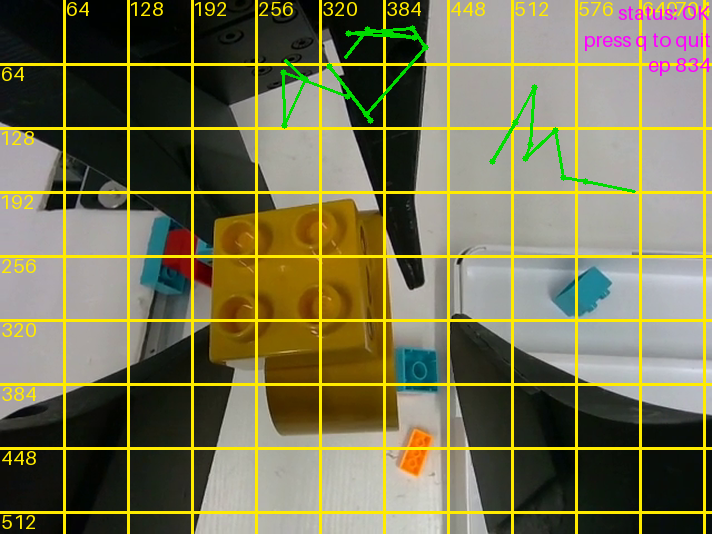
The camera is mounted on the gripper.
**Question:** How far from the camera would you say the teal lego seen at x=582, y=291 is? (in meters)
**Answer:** 0.339 m

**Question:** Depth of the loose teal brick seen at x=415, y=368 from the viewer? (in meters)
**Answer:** 0.328 m

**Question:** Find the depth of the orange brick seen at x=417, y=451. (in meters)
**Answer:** 0.335 m

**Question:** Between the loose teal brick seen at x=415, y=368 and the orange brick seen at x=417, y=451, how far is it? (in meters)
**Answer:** 0.065 m

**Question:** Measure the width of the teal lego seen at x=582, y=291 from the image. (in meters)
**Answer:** 0.026 m

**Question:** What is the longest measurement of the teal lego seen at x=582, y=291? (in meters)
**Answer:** 0.042 m

